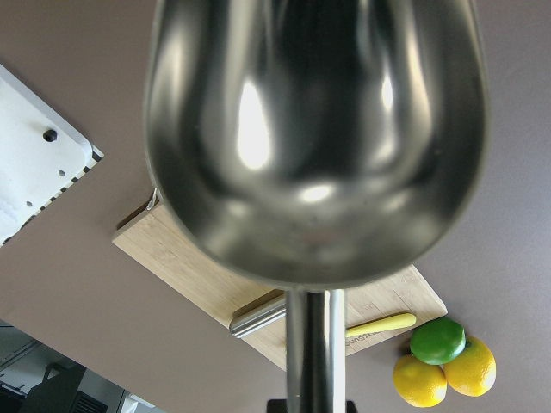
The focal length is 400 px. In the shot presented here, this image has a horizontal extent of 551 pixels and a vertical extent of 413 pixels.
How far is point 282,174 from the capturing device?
0.112 metres

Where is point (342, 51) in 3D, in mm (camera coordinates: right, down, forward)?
(19, -45, 116)

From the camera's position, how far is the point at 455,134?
0.117 metres

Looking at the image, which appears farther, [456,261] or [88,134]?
[456,261]

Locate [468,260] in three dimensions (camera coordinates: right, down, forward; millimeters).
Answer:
(220, 63, 456)

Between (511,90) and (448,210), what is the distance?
293 mm

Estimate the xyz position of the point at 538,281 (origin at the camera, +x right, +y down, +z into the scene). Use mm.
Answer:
(313, 92, 474)

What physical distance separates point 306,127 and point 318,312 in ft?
0.170

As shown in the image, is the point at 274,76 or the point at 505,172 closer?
the point at 274,76

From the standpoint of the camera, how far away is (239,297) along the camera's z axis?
0.476 meters

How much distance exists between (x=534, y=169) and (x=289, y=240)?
377mm

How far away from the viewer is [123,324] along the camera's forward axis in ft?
1.757

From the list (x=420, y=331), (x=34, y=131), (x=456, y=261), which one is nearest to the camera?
(x=34, y=131)

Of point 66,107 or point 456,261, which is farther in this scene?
point 456,261

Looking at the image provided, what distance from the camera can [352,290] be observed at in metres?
0.461

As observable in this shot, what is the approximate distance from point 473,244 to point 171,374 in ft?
1.518

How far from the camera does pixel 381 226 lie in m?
0.107

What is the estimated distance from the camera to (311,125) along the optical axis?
0.116 meters

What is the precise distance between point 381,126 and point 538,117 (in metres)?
0.321

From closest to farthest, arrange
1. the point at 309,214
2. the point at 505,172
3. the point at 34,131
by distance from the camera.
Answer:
1. the point at 309,214
2. the point at 34,131
3. the point at 505,172

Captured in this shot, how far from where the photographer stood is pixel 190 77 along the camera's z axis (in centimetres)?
11.6

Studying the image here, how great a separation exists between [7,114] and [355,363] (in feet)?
1.703

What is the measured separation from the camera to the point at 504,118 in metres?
0.356
